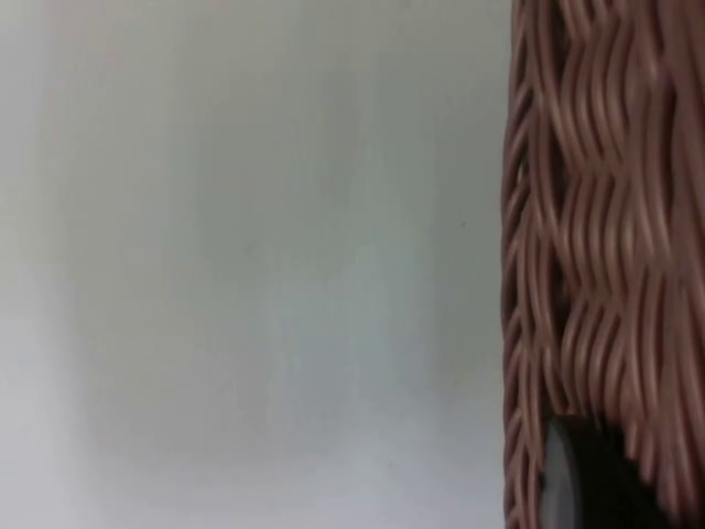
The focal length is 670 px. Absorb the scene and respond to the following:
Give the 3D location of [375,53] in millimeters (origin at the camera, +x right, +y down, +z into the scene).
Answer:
(6, -79, 239)

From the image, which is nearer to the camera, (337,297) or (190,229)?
(190,229)

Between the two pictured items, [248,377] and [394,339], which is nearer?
[248,377]

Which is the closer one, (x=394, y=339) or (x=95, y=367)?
(x=95, y=367)

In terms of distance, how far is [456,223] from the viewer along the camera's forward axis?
0.266m

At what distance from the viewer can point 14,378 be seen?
0.645ft

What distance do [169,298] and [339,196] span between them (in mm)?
69

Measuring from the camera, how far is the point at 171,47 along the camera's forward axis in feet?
0.673

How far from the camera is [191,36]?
20.8 centimetres

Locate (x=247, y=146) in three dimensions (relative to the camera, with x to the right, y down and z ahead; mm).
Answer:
(-36, -43, 221)

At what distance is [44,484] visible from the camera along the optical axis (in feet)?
0.671

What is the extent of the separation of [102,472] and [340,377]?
0.086 meters

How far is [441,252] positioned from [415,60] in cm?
7.3

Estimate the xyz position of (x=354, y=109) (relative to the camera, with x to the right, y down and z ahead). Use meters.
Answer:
(-0.001, -0.059, 0.238)

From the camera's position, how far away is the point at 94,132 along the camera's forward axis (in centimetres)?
19.8

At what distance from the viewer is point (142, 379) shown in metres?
0.214

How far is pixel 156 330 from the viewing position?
8.44 inches

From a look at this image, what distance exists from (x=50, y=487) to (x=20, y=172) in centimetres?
9.4

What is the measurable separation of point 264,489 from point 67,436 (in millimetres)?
70

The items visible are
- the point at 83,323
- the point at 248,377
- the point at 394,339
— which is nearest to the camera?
the point at 83,323

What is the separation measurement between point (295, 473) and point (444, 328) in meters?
0.080

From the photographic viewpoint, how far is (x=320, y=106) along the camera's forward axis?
0.231 metres

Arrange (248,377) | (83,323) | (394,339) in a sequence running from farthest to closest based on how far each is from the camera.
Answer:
1. (394,339)
2. (248,377)
3. (83,323)
